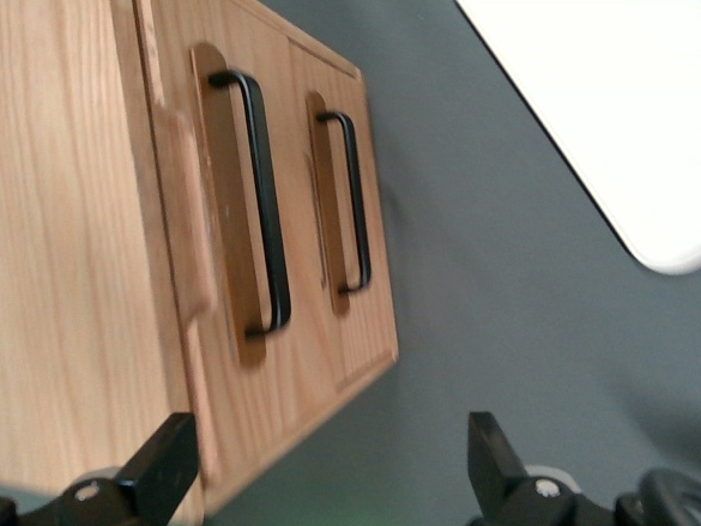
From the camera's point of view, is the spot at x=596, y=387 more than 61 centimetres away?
no
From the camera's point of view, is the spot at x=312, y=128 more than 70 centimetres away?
no
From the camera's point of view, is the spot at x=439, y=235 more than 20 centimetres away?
yes
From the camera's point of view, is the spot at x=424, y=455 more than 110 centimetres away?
no
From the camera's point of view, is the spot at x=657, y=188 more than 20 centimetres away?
yes
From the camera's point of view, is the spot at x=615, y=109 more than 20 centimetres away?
yes
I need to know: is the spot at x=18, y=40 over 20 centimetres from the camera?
yes
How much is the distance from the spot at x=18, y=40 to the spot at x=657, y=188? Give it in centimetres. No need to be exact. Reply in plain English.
Around 50 centimetres, point to point.
